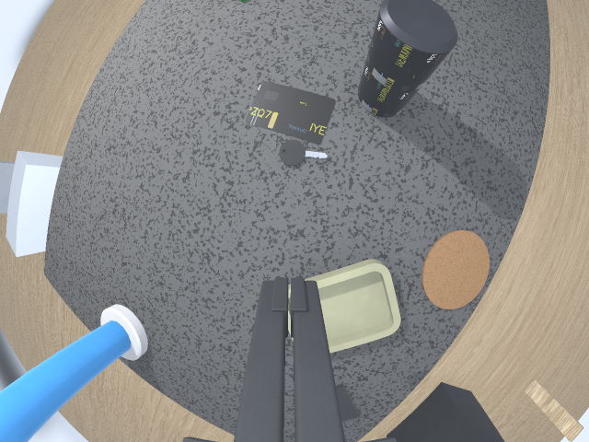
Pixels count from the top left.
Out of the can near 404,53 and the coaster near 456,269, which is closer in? the can
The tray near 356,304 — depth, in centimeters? 24.9cm
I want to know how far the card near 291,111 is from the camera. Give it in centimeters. 24.4cm
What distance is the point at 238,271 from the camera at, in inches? 10.4in
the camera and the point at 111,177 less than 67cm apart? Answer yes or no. yes
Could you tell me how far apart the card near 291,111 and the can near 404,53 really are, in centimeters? 14.6cm
